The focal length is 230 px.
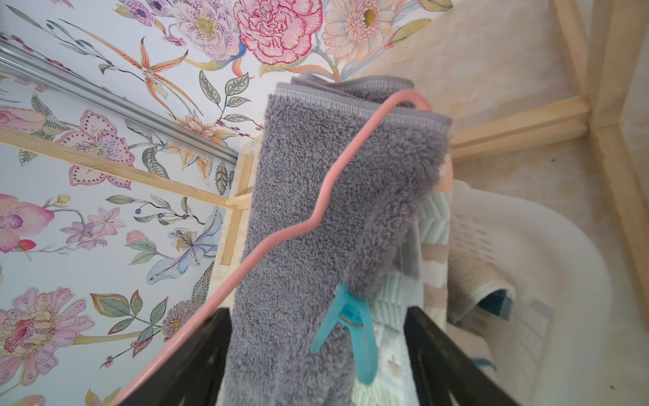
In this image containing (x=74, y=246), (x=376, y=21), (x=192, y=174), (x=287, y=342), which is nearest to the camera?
(x=287, y=342)

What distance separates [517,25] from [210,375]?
1.243ft

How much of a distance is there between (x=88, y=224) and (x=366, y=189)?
65.6 centimetres

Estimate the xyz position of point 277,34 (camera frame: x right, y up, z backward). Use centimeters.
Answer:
(-6.4, 24.1, -36.6)

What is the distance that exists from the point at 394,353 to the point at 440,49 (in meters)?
0.34

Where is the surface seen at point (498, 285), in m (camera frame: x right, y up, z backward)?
(0.133, -0.061, -0.165)

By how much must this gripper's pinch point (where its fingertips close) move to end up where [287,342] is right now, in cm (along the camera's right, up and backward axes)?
(-1.9, -3.3, -4.3)

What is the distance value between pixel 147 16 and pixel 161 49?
0.186ft

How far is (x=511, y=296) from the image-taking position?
6.71 inches

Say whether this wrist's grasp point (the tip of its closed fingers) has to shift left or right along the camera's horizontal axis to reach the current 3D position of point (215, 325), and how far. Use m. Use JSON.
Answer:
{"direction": "left", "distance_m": 0.038}

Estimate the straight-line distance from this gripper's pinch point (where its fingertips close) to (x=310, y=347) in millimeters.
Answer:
41

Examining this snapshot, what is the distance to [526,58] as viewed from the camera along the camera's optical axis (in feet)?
0.75

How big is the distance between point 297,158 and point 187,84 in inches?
18.91

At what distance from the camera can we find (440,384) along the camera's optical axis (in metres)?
0.08

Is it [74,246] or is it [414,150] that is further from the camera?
[74,246]

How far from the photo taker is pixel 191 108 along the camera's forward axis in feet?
1.83

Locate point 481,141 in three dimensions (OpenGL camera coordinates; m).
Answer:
(0.147, 0.045, -0.202)

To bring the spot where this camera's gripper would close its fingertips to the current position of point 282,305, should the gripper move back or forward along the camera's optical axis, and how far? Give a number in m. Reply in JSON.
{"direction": "forward", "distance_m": 0.048}

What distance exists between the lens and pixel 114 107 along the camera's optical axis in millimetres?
534

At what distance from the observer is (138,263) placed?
55.3 cm

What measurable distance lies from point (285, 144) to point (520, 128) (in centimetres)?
18.5

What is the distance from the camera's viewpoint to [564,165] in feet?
0.61

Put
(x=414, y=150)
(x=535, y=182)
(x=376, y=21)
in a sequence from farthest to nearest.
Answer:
(x=376, y=21), (x=535, y=182), (x=414, y=150)

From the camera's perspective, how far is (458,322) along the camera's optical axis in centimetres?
20.1

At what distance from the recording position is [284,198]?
140 mm

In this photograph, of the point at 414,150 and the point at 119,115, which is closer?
the point at 414,150

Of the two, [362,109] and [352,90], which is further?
[352,90]
